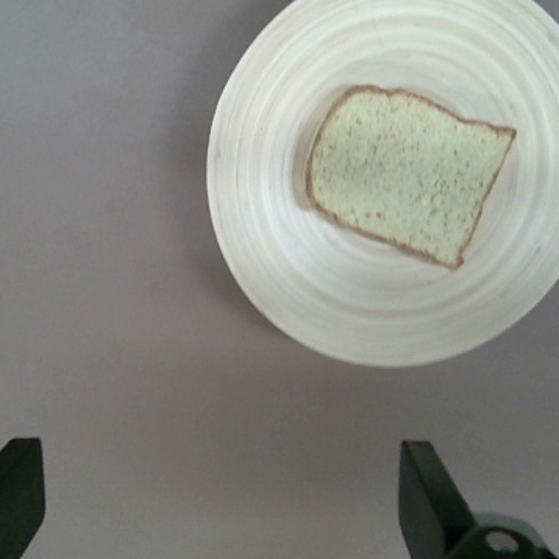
- Which way must the camera pan, right or left, for the plate near 436,28 to leave the frame without ever passing the middle?
[A] left
[B] right
- [A]
- Would a person facing the camera need to reach to their left to get the plate near 436,28?
[A] yes
[B] no
- [A]
